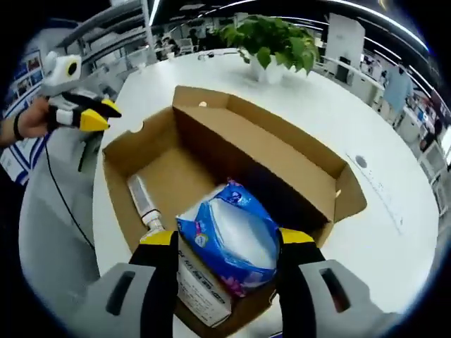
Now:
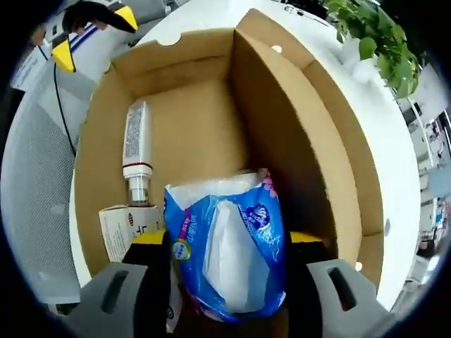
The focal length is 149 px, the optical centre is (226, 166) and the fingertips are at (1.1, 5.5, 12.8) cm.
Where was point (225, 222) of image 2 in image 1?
[216, 207]
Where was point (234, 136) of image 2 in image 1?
[201, 171]
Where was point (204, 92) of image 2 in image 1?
[171, 154]
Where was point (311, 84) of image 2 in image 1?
[236, 113]
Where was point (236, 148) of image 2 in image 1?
[206, 177]
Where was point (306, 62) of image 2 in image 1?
[226, 100]
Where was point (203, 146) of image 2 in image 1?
[185, 185]
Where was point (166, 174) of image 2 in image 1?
[170, 212]
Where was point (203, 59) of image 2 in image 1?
[162, 133]
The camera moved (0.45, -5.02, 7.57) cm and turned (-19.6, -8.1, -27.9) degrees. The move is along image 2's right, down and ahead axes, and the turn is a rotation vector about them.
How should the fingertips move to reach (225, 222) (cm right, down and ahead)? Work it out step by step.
In image 1: (216, 207)
Lens distortion: small
Without the rotation = (216, 207) rotated by (19.6, 8.1, 27.9) degrees = (231, 153)
Parallax in y = 153 - 222 = -69 px
Pixels from centre = 153 - 166 = -13 px
Depth = (focal length · move down - pixels from centre · move ahead) / parallax = (149 · (-5.02) - (-13) · 7.57) / (-69) = (-747.98 - (-98.41)) / (-69) = -649.57 / (-69) = 9.4 cm
Right of the camera ≈ -0.1 cm
Down from the camera ≈ 3.7 cm
From the fingertips = (right, down, depth) - fingertips = (-0.1, 3.7, 9.4) - (1.1, 5.5, 12.8) = (-1.2, -1.8, -3.4) cm
Between the fingers? maybe
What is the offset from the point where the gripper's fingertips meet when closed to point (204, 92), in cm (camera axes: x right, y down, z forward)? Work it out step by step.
In image 1: (171, 154)
Lens distortion: too large to triangulate
Depth ≈ 18.5 cm
Right of the camera ≈ -3.0 cm
Down from the camera ≈ -10.2 cm
From the fingertips = (right, down, depth) - fingertips = (-3.0, -10.2, 18.5) - (1.1, 5.5, 12.8) = (-4.1, -15.7, 5.7) cm
Between the fingers? no
